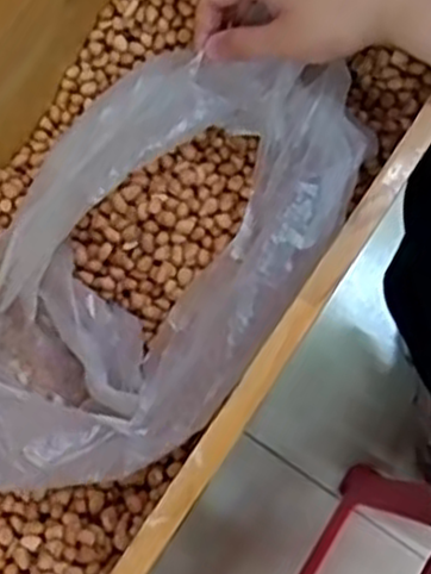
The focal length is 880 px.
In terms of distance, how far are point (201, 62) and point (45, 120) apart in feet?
0.536

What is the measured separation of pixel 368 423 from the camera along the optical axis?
109.8 cm

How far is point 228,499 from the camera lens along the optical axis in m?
1.085

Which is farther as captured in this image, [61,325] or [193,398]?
[61,325]

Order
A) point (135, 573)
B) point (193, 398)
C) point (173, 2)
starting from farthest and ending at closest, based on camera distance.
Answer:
point (173, 2), point (193, 398), point (135, 573)

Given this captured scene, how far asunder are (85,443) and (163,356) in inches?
2.65

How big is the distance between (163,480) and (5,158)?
265 millimetres

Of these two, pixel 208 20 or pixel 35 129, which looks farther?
pixel 35 129

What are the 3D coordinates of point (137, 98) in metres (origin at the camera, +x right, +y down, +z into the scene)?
(-0.049, -0.118, 0.547)

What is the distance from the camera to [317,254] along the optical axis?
50.0 centimetres

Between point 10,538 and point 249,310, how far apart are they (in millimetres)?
209

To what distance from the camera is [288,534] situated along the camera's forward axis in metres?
1.082

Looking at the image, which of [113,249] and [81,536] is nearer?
[81,536]

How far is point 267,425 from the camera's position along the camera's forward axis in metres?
1.096

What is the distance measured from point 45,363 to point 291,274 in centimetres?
18.4

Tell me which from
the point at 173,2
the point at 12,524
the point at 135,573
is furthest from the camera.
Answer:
the point at 173,2

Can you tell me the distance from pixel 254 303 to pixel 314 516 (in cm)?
65.2

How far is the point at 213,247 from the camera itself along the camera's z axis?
58.4 cm

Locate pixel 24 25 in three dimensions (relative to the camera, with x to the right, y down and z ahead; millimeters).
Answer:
(-131, -179, 590)

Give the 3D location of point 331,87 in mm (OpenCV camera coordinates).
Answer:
(72, -124, 548)

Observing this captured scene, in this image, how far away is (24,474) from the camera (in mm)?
479

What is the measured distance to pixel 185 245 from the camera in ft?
1.915

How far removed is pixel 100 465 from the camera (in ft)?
1.613
